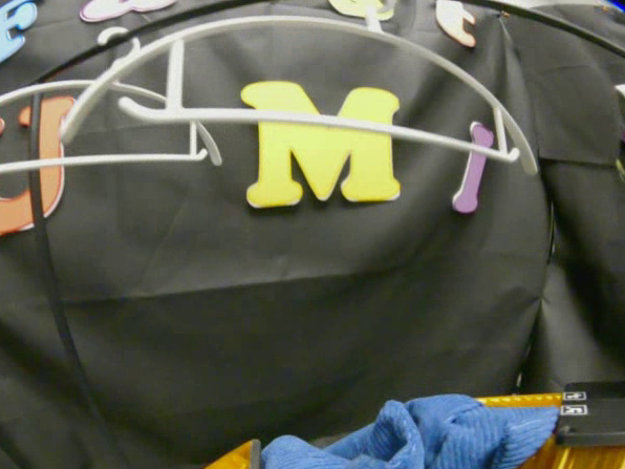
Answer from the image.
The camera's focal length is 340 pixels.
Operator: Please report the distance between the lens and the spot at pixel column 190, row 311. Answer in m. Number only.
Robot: 0.594
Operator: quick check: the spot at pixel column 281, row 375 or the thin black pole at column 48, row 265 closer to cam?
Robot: thin black pole at column 48, row 265
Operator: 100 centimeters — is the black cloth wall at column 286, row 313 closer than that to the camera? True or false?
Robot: True.
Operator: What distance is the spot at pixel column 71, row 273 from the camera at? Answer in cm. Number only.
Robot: 50.3
